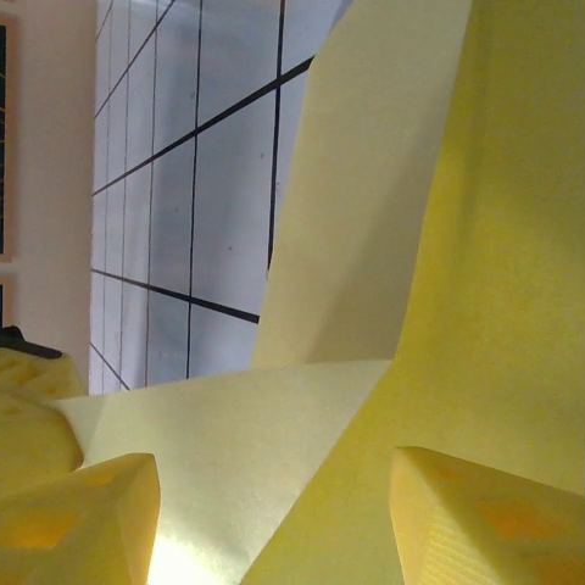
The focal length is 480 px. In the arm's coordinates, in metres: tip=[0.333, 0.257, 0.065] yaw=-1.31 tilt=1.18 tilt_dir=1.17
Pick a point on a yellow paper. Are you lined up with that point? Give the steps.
Yellow paper: pixel (378, 90)
Going straight down, the gripper lands at: (459, 450)
Gap right in the image ≈ -0.017 m
Gap up in the image ≈ 0.102 m
Image right, in the arm's axes = (cos(yaw), sin(yaw)) = (cos(-1.31), sin(-1.31)) = (0.258, -0.966)
Image up, in the arm's axes = (-sin(yaw), cos(yaw)) = (0.966, 0.258)
Move = gap right × image right + gap up × image up = -0.017 × (0.258, -0.966) + 0.102 × (0.966, 0.258) = (0.094, 0.043) m
Goal = tip + move = (0.333, 0.257) + (0.094, 0.043) = (0.427, 0.300) m
Distance to move = √(0.094² + 0.043²) = 0.103 m
Lined up (within 0.02 m)? 0.103 ≥ 0.02, so no
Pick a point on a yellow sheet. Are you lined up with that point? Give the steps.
Yellow sheet: pixel (486, 384)
Going straight down, the gripper lands at: (459, 450)
Gap right in the image ≈ 0.009 m
Gap up in the image ≈ 0.016 m
Image right, in the arm's axes = (cos(yaw), sin(yaw)) = (cos(-1.31), sin(-1.31)) = (0.258, -0.966)
Image up, in the arm's axes = (-sin(yaw), cos(yaw)) = (0.966, 0.258)
Move = gap right × image right + gap up × image up = 0.009 × (0.258, -0.966) + 0.016 × (0.966, 0.258) = (0.018, -0.005) m
Goal = tip + move = (0.333, 0.257) + (0.018, -0.005) = (0.351, 0.252) m
Distance to move = √(0.018² + (-0.005)²) = 0.019 m
Lined up (within 0.02 m)? 0.019 < 0.02, so yes
